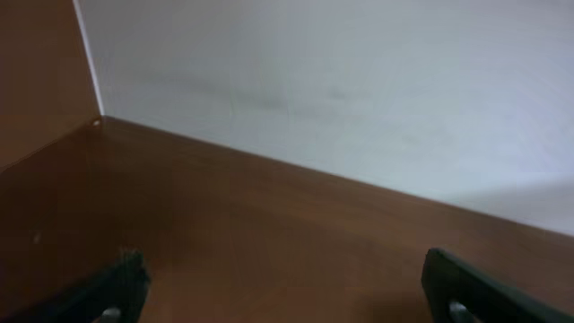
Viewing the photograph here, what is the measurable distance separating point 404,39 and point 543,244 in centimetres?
45.2

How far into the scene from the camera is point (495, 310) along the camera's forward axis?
0.064 meters

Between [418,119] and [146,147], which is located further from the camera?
[146,147]

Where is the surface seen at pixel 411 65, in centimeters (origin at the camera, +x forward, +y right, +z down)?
(46.9, 19.9, -15.7)

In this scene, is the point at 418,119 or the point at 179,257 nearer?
the point at 179,257

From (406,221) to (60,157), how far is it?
0.661m

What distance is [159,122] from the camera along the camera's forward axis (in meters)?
0.656

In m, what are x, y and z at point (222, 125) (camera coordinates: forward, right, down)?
(0.619, -0.139, -0.079)

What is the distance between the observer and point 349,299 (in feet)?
1.285

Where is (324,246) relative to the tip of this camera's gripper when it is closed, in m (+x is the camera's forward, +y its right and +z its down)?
(0.365, 0.058, 0.099)

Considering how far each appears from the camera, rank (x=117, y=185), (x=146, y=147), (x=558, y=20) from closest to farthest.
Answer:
(x=558, y=20) → (x=117, y=185) → (x=146, y=147)

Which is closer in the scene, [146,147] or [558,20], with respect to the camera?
[558,20]

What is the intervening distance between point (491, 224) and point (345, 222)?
0.954 ft

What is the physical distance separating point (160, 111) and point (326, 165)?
0.383 m

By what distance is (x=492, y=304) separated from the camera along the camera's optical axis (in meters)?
0.065

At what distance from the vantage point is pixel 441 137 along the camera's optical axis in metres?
0.519

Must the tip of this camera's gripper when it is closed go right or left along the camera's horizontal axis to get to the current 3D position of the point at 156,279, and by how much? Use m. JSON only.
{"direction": "left", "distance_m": 0.172}

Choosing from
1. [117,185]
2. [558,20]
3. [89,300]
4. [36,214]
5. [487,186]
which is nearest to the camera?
[89,300]

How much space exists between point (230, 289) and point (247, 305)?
0.102ft

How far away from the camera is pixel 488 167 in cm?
52.5

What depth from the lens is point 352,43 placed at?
0.475m

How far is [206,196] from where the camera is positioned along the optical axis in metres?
0.517

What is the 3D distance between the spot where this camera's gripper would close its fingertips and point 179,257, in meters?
0.364

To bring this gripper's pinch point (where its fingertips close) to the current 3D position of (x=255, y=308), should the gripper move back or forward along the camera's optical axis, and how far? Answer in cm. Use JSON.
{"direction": "forward", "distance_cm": 27.1}

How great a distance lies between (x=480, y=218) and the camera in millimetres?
562

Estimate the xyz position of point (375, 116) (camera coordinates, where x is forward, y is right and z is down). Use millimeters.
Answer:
(528, 158, -84)

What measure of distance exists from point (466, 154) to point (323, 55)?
314 mm
